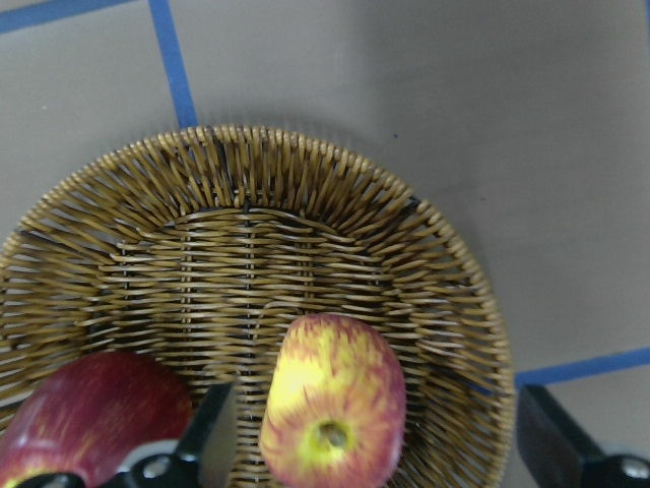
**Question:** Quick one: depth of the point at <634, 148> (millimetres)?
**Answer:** About 227 millimeters.

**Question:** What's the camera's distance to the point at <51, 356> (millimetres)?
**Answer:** About 217 millimeters.

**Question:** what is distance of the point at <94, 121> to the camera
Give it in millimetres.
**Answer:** About 222 millimeters.

